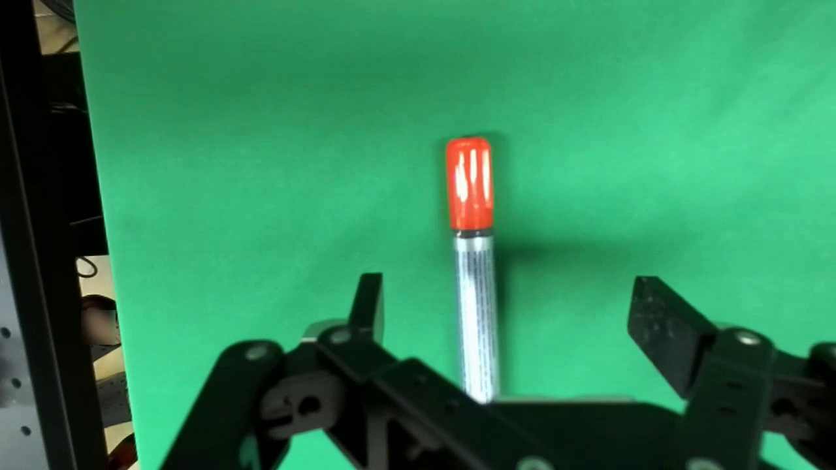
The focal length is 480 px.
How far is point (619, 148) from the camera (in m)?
0.19
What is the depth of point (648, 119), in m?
0.19
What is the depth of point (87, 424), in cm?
30.1
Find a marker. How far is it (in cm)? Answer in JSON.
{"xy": [468, 181], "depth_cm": 19.1}
